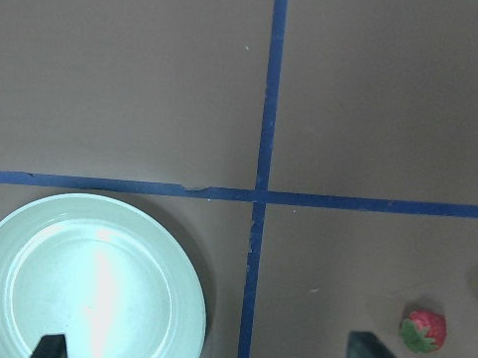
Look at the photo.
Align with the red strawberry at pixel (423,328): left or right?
Right

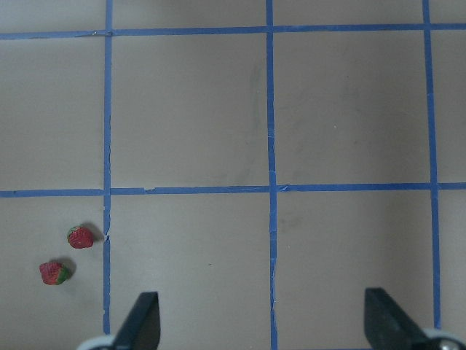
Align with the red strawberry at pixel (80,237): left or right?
Left

